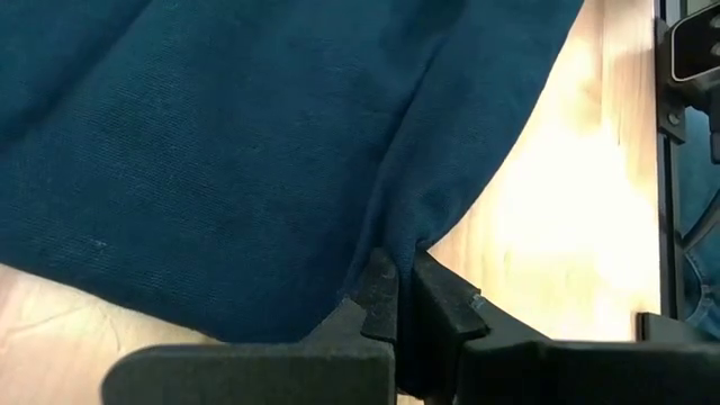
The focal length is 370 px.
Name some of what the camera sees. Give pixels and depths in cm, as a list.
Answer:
- cloth (259, 146): 10.7 cm

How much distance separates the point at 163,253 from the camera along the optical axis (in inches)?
3.53

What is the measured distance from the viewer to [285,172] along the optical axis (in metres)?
0.109

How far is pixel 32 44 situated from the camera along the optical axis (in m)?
0.087

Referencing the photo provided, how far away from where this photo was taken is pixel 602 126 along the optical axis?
0.586 ft

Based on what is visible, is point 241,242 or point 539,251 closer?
point 241,242

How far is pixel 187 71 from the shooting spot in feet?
0.328

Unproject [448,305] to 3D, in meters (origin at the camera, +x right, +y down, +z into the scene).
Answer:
(0.016, 0.019, 0.069)

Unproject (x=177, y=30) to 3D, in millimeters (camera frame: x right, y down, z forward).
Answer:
(-52, -49, 100)

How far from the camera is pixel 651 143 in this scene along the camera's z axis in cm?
19.4

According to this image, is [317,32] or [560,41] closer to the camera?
[317,32]

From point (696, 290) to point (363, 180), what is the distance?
185 millimetres

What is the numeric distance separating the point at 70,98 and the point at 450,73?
11.6cm

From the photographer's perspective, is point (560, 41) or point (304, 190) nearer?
point (304, 190)

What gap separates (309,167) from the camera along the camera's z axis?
11.2 centimetres

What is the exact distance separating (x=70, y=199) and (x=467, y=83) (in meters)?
0.124

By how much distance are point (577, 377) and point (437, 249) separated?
9.0cm

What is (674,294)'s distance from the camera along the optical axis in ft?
0.574
